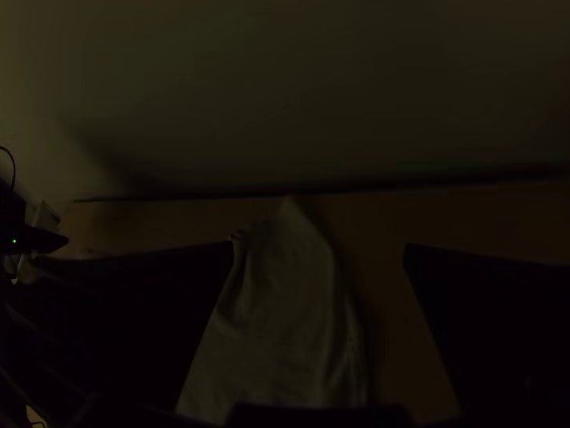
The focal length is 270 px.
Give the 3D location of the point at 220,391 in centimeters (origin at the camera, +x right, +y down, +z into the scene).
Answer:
(-7.9, 20.4, 25.6)

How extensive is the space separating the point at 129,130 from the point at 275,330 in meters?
0.33

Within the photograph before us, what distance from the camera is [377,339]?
0.23 m

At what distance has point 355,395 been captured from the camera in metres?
0.21

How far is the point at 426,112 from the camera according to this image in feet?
0.75

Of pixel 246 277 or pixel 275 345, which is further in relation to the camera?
pixel 246 277

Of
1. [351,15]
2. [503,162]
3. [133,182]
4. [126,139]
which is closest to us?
[351,15]

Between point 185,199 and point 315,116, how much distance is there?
27.3 centimetres

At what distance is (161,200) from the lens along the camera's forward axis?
0.46 metres

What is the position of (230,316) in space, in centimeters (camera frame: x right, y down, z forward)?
(-6.6, 12.1, 30.2)

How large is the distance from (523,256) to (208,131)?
0.39 meters

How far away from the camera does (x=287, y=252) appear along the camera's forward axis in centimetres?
31.7

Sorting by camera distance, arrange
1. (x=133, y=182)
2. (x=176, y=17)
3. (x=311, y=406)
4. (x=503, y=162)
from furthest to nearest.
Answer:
(x=133, y=182) → (x=503, y=162) → (x=311, y=406) → (x=176, y=17)

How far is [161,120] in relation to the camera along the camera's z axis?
1.010 ft

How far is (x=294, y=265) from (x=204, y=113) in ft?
0.66

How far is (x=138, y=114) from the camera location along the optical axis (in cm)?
30.5

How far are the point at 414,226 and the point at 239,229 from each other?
0.709 ft

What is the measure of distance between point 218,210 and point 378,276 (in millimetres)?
241

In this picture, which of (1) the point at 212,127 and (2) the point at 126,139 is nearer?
(1) the point at 212,127

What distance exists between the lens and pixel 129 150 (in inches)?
15.00

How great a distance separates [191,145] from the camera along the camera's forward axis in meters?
0.34

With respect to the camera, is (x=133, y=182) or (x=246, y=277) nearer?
(x=246, y=277)

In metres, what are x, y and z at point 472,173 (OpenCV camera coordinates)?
(0.240, -0.046, 0.288)
